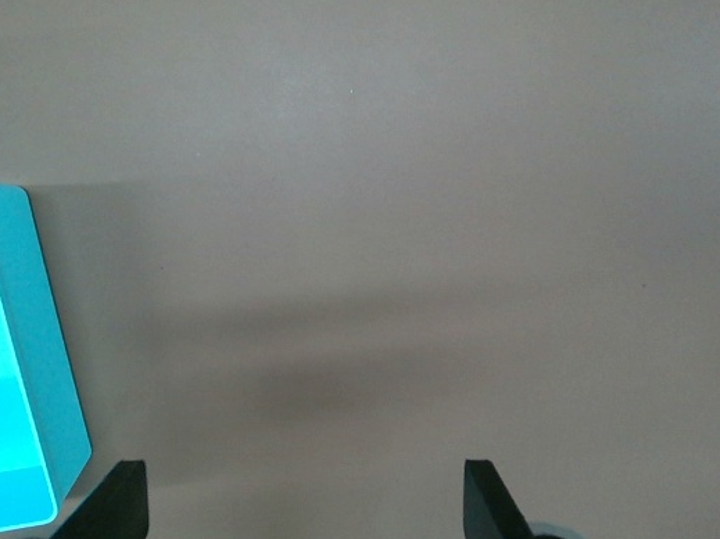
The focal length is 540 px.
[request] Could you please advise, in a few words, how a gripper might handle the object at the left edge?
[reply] Grip one of its walls gently
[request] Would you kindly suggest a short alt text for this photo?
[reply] Gripper view of a mostly empty grey surface
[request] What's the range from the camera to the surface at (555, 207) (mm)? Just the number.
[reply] 575
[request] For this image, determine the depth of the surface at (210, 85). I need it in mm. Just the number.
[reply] 526
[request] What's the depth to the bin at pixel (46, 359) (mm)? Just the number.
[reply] 513
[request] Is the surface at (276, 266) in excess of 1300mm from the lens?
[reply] No
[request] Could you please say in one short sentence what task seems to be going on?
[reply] The gripper seems to be held open over a mostly bare surface, perhaps before picking something up or putting it down.
